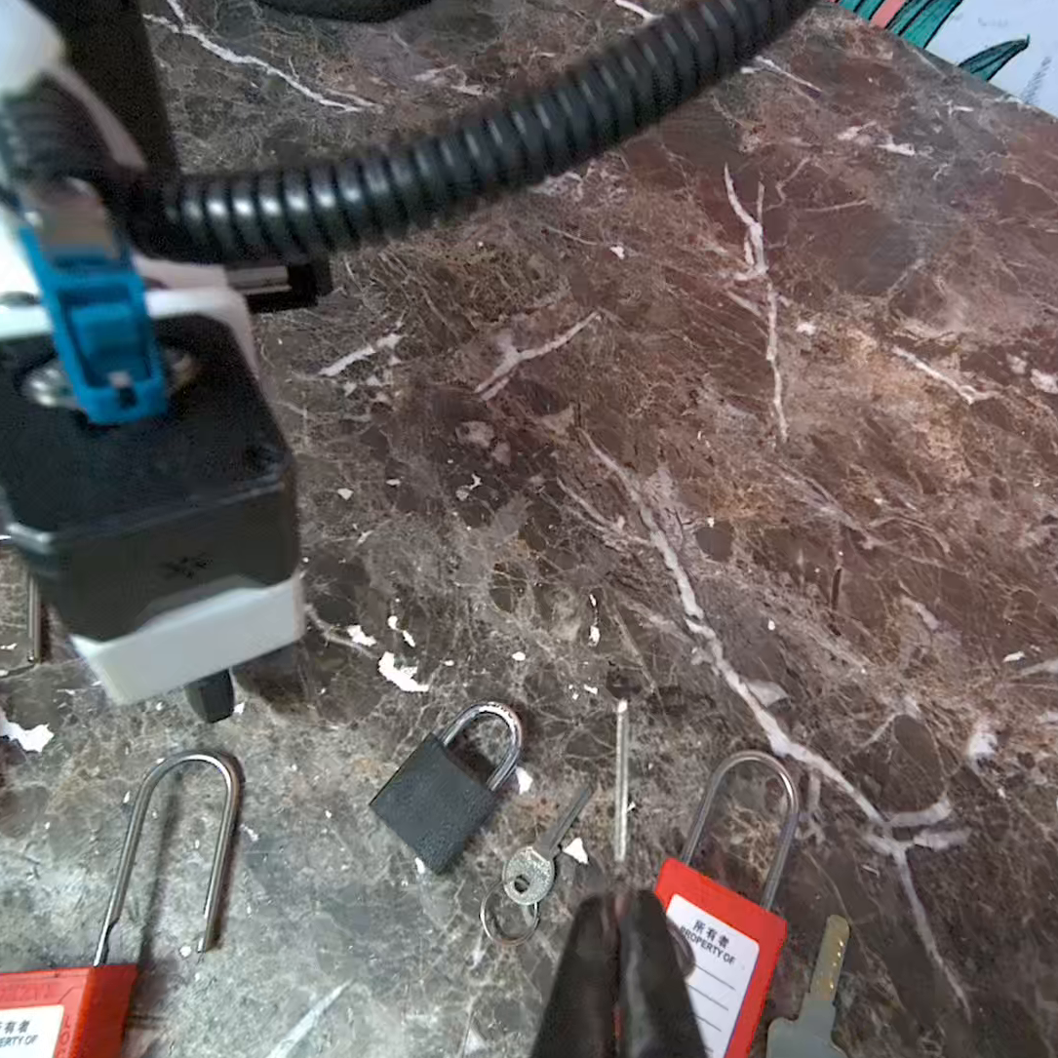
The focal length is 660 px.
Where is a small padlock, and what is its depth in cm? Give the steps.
Location: (434, 806)
Opposite edges: (419, 745), (494, 809)
Size in the image = sqrt((494 - 419)^2 + (809 - 745)^2) = 99 px
True size ≈ 3.2 cm
Distance from the camera = focal length * true size / size in the image = 660 * 3.2 / 99 = 21.3 cm
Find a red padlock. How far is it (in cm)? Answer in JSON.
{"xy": [30, 1041], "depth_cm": 17.7}
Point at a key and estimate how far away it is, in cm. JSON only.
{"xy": [531, 867], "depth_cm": 21.3}
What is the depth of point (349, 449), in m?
0.283
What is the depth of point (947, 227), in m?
0.343
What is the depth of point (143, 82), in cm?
13.3
